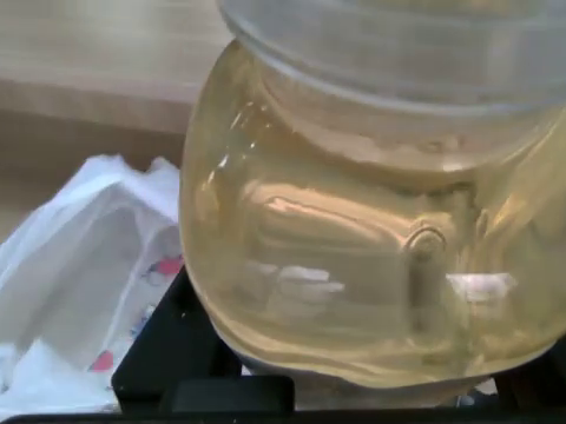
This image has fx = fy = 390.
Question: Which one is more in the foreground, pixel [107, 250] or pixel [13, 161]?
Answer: pixel [107, 250]

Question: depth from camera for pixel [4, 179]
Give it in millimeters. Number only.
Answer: 668

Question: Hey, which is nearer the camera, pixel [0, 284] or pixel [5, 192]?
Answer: pixel [0, 284]

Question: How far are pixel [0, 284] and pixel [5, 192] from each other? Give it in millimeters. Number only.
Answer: 249

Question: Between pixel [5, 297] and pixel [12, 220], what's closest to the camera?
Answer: pixel [5, 297]

